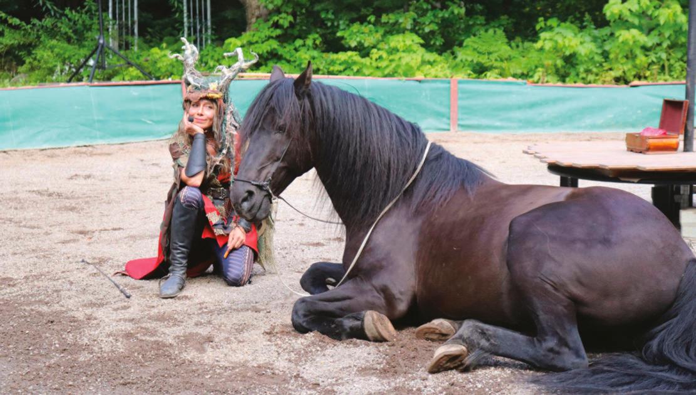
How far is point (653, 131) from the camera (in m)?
4.883
